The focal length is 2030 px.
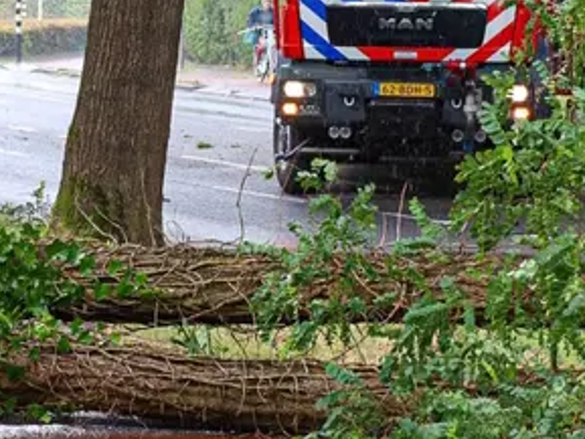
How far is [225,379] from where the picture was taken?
8.06m

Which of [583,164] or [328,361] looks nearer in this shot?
[583,164]

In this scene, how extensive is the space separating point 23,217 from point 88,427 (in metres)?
5.00

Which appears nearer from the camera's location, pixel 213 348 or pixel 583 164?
pixel 583 164

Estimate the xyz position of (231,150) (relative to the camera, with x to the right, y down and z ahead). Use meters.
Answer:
(-0.73, -0.83, 24.57)

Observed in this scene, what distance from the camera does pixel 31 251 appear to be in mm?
8043

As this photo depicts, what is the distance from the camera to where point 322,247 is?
7650mm

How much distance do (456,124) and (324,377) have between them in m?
10.6

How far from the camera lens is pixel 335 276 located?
7672mm

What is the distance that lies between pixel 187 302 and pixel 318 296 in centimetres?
70

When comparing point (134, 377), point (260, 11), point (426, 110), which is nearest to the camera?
point (134, 377)

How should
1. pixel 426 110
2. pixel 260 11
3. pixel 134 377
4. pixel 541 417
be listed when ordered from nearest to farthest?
pixel 541 417, pixel 134 377, pixel 426 110, pixel 260 11

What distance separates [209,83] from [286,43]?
24.6 m

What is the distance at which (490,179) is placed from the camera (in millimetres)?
6872

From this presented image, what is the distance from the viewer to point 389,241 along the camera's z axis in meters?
8.15

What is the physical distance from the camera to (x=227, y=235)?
15.2 metres

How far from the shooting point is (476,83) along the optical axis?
1838 cm

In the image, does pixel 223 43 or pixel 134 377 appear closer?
pixel 134 377

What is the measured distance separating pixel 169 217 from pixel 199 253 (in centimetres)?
821

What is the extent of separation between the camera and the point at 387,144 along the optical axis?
62.0ft

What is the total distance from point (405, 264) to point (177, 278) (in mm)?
1130

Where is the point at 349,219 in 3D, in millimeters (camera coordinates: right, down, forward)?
(210, 0, 7628)

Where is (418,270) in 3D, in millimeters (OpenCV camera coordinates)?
(465, 188, 7636)
